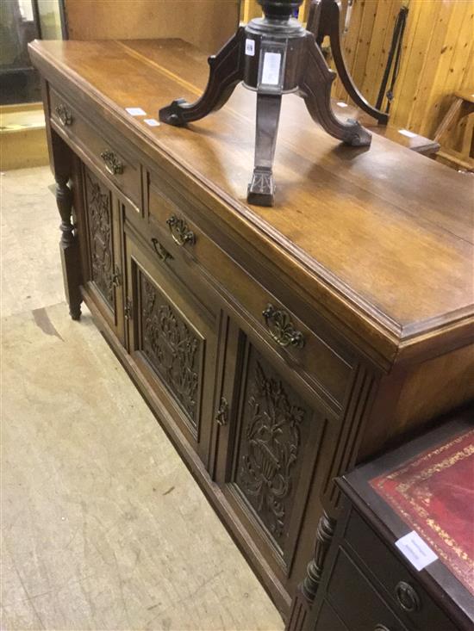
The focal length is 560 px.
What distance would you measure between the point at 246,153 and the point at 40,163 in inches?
97.5

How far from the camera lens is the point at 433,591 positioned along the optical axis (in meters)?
0.66

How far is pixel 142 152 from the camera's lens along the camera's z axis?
112 cm

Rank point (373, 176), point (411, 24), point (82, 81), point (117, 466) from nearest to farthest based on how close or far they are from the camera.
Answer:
point (373, 176)
point (82, 81)
point (117, 466)
point (411, 24)

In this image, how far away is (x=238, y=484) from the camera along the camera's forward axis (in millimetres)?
1283

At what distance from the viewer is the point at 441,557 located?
68 cm

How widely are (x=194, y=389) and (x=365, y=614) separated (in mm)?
661

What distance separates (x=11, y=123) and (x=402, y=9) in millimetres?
2160

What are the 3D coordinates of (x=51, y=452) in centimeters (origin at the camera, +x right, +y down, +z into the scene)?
(-53, 39, 158)

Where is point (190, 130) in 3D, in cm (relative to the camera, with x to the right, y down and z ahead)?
(-9, -37, 112)

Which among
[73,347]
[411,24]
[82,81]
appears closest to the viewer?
[82,81]

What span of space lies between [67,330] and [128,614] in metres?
1.05

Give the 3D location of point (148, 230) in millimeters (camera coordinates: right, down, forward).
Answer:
(-202, -195, 1277)

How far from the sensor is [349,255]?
2.48ft

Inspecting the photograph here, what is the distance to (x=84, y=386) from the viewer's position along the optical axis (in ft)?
5.89

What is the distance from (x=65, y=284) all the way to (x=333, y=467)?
1.42 meters

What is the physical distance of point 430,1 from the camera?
9.86ft

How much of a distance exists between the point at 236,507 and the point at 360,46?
3178 mm

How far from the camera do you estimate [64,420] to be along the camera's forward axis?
168 centimetres

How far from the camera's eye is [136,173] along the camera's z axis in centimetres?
122

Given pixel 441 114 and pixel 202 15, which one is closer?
pixel 202 15

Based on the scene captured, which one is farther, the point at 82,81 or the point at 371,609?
the point at 82,81
